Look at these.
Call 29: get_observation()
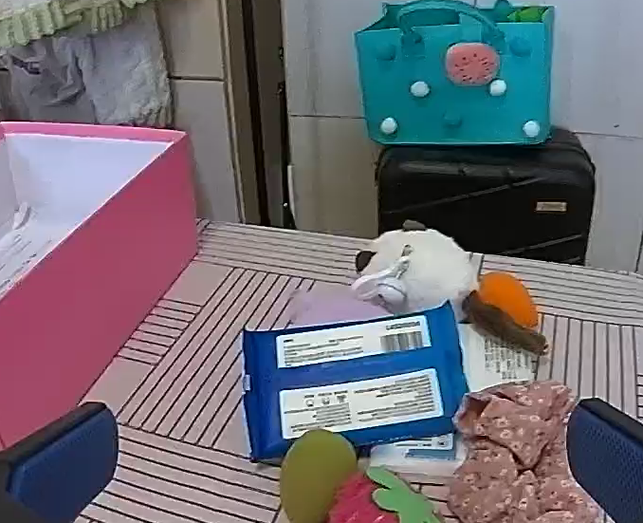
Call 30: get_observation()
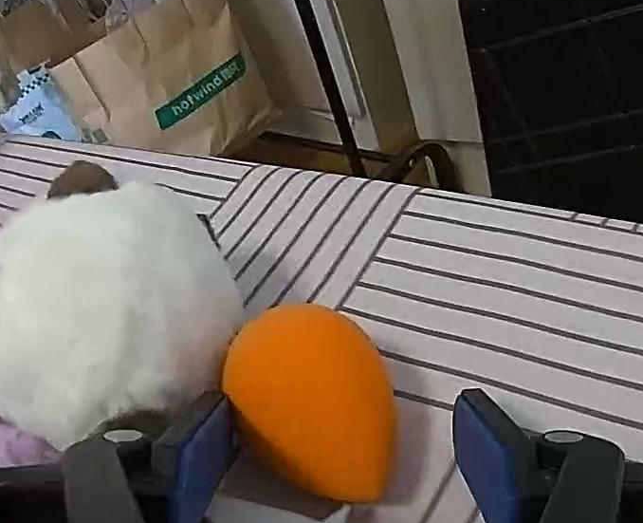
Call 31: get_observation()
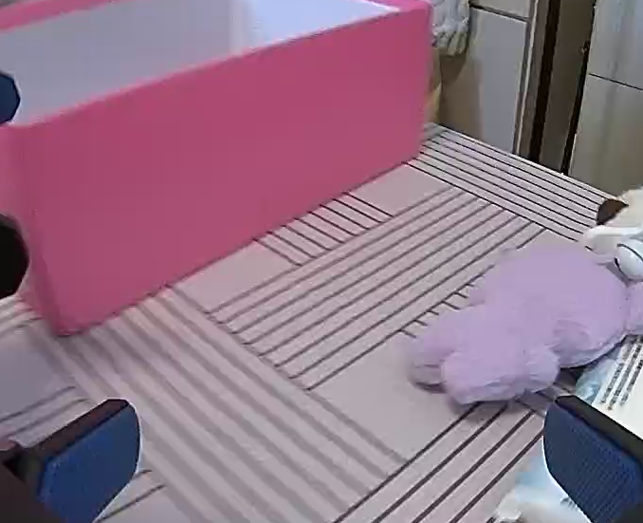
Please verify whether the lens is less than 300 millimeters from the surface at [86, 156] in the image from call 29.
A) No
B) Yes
A
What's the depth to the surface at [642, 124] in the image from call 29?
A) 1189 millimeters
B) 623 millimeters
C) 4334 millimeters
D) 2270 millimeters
A
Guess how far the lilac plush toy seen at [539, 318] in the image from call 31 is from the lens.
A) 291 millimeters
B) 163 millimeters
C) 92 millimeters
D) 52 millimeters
A
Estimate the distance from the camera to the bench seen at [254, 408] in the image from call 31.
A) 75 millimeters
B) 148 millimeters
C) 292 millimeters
C
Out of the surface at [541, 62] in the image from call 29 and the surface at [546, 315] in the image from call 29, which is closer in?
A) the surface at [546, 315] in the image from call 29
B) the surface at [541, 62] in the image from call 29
A
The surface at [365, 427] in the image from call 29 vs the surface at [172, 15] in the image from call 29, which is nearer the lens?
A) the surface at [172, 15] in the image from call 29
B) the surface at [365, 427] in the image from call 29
B
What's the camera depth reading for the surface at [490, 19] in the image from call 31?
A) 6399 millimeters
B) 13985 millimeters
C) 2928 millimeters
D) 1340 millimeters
D
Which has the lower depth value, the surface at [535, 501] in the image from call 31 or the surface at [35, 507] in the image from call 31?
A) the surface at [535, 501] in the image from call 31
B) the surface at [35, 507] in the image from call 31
B
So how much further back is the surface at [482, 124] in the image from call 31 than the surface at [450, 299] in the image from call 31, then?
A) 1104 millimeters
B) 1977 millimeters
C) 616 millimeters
A
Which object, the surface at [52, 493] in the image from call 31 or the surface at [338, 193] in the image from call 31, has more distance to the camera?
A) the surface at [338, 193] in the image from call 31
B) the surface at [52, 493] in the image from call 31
A
